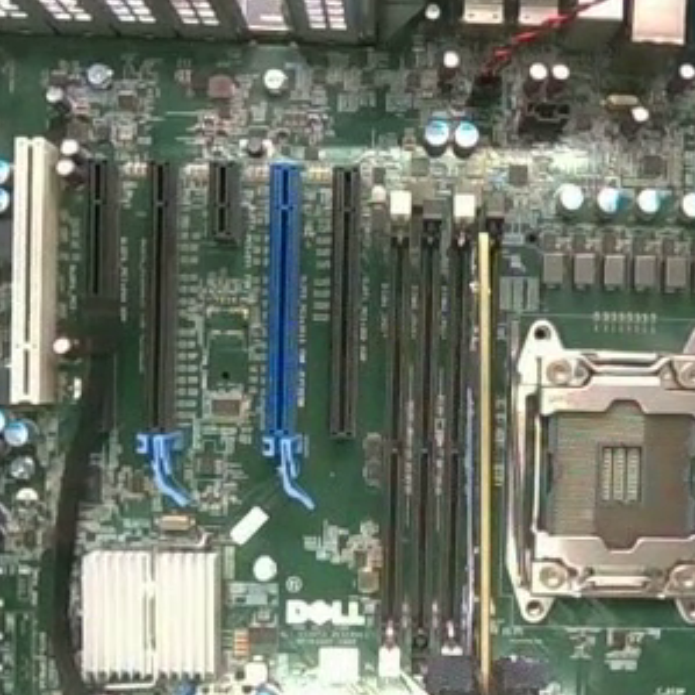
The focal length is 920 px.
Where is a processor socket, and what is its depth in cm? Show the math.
Pixel: (619, 470)
Endpoints: (615, 598), (621, 354)
Apparent size = √((621 − 615)² + (598 − 354)²) = 244 px
Actual size ≈ 8.4 cm
Depth = focal length × actual size ÷ apparent size = 920 × 8.4 ÷ 244 = 31.7 cm
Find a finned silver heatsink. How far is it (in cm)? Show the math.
Pixel: (149, 603)
Endpoints: (82, 614), (219, 614)
Apparent size = 219 − 82 = 137 px
Actual size ≈ 4.6 cm
Depth = focal length × actual size ÷ apparent size = 920 × 4.6 ÷ 137 = 30.9 cm
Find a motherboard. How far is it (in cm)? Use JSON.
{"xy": [314, 482], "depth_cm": 31.4}
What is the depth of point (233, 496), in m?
0.313
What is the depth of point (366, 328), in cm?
31.3
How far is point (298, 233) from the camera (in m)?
0.309
